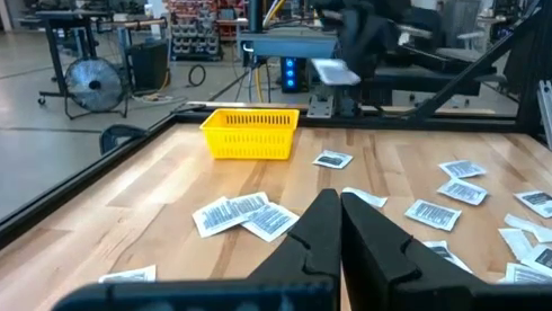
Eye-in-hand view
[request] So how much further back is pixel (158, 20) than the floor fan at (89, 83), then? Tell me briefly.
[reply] Something like 27.6 inches.
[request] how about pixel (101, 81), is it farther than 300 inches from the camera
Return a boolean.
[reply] false
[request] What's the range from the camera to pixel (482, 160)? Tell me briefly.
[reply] Looks like 21.5 inches.
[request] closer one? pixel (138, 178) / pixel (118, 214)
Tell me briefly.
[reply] Pixel (118, 214), I think.
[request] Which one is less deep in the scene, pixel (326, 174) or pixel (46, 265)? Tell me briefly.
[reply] That would be pixel (46, 265).
